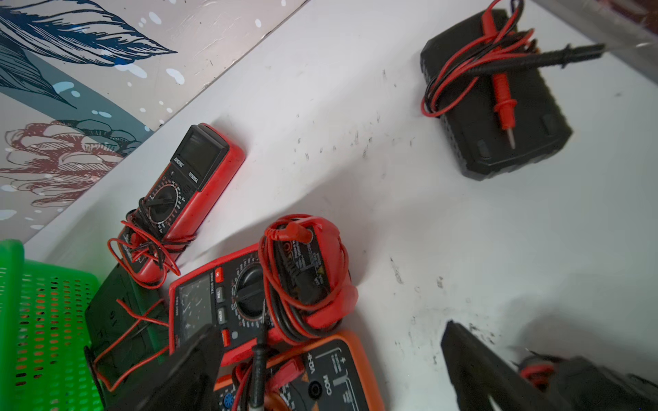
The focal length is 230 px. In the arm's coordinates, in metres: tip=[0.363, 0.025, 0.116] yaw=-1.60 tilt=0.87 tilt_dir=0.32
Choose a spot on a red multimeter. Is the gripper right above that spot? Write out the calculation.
Red multimeter: at (177, 204)
Going straight down, the gripper lands at: (381, 313)
Gap right in the image ≈ -0.228 m
Gap up in the image ≈ 0.106 m
Image right, in the arm's axes = (cos(yaw), sin(yaw)) = (cos(-1.60), sin(-1.60)) = (-0.029, -1.000)
Image up, in the arm's axes = (-sin(yaw), cos(yaw)) = (1.000, -0.029)
Move = gap right × image right + gap up × image up = -0.228 × (-0.029, -1.000) + 0.106 × (1.000, -0.029) = (0.113, 0.225) m
Target = tip + move = (0.363, 0.025) + (0.113, 0.225) = (0.476, 0.250) m
Length of the move = √(0.113² + 0.225²) = 0.252 m
Lined up (within 0.02 m)? 0.252 ≥ 0.02, so no
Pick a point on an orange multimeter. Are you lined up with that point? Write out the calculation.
Orange multimeter: at (320, 375)
Going straight down, the gripper lands at: (381, 313)
Gap right in the image ≈ -0.040 m
Gap up in the image ≈ -0.037 m
Image right, in the arm's axes = (cos(yaw), sin(yaw)) = (cos(-1.60), sin(-1.60)) = (-0.029, -1.000)
Image up, in the arm's axes = (-sin(yaw), cos(yaw)) = (1.000, -0.029)
Move = gap right × image right + gap up × image up = -0.040 × (-0.029, -1.000) + (-0.037) × (1.000, -0.029) = (-0.036, 0.041) m
Target = tip + move = (0.363, 0.025) + (-0.036, 0.041) = (0.327, 0.066) m
Length of the move = √((-0.036)² + 0.041²) = 0.055 m
Lined up (within 0.02 m)? 0.055 ≥ 0.02, so no
